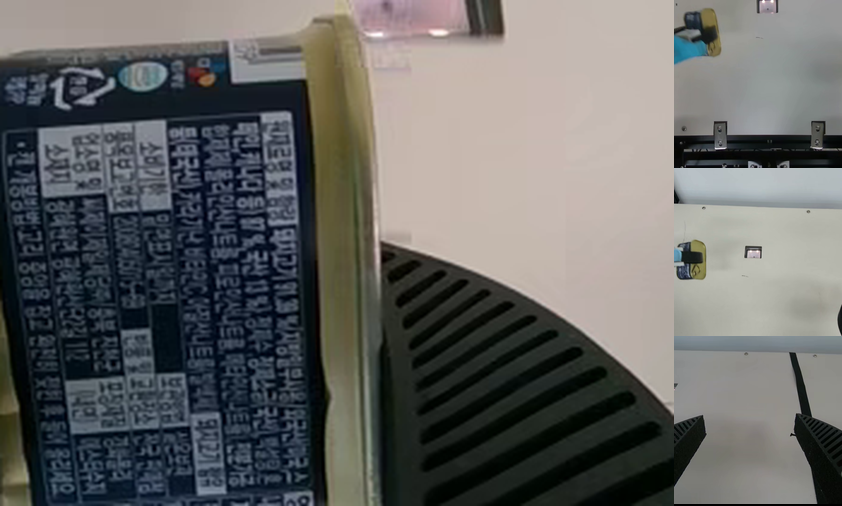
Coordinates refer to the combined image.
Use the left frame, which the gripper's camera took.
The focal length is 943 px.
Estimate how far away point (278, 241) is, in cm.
11.0
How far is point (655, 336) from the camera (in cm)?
36.1
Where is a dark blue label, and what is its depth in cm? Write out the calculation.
Location: (188, 336)
Opposite edges: (14, 379), (320, 360)
Span in the image = √((320 − 14)² + (379 − 360)²) = 307 px
True span ≈ 3.7 cm
Depth = focal length × true span ÷ span in the image = 943 × 3.7 ÷ 307 = 11.4 cm
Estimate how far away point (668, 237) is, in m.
0.369
